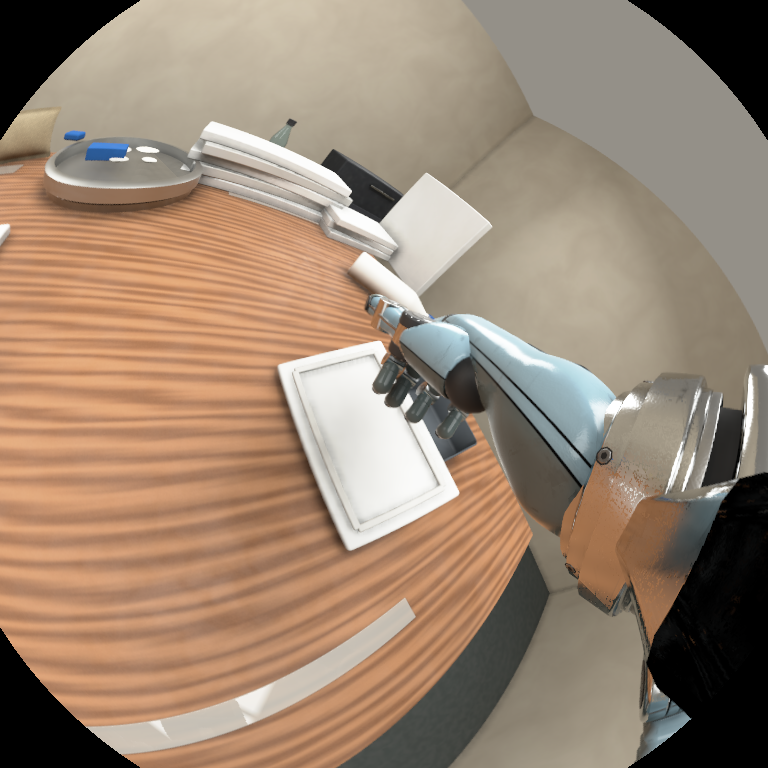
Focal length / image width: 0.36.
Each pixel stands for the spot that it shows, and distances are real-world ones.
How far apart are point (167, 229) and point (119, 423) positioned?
1.112ft

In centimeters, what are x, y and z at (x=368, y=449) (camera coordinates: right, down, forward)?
(-1.6, 6.9, 28.4)

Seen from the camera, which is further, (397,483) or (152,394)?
(397,483)

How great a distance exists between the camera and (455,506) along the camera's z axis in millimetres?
383

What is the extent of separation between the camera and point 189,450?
195 millimetres

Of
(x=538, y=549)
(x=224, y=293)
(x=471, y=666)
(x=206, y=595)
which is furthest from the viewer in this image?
(x=538, y=549)

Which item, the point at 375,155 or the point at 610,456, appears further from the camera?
the point at 375,155

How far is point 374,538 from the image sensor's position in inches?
9.45

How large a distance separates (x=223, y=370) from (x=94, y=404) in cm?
14.7

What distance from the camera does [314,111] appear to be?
45.29 inches

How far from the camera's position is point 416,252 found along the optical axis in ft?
2.543

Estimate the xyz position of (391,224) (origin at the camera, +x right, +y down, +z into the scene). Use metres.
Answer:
(0.026, -0.551, 0.837)

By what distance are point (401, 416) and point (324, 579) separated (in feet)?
0.641

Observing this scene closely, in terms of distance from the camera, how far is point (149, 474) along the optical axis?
157 mm

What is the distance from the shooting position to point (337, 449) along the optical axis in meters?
0.275

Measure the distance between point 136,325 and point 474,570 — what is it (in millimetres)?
539

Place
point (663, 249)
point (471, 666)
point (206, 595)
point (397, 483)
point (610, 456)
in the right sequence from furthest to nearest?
point (663, 249) → point (471, 666) → point (397, 483) → point (206, 595) → point (610, 456)

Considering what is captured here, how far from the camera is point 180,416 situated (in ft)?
0.669

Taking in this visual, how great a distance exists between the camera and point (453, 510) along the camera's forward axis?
375mm

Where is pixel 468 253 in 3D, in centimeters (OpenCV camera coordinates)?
(75.0, -115.8, 216.5)

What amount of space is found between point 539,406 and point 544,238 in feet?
7.745

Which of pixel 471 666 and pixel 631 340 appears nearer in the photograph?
pixel 471 666

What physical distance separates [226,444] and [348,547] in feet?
0.497
